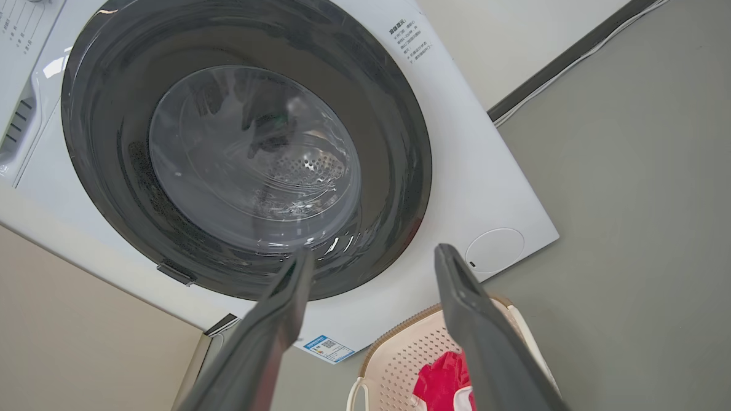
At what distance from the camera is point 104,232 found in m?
0.480

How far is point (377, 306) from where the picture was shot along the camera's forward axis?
612mm

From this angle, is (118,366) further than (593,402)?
Yes

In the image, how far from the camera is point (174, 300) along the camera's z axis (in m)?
1.213

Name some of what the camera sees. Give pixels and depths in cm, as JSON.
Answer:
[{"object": "basket", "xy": [407, 364], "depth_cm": 53.5}]

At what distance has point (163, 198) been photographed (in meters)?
0.453

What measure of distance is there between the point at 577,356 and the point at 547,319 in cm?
6.9

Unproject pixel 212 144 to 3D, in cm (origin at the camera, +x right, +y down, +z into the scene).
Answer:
(-22.5, -9.0, 44.3)

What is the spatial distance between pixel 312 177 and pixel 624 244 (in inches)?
20.31

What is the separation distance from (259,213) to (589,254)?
0.568m

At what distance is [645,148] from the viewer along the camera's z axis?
1.769 feet

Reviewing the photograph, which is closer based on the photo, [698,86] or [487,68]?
[698,86]

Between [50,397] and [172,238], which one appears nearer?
[172,238]

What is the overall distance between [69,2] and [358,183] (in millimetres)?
405

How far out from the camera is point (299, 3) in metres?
0.297

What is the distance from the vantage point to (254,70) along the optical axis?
1.183ft

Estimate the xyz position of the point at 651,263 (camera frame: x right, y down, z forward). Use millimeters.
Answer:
(426, 86, 426)

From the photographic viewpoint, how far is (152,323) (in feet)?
3.748
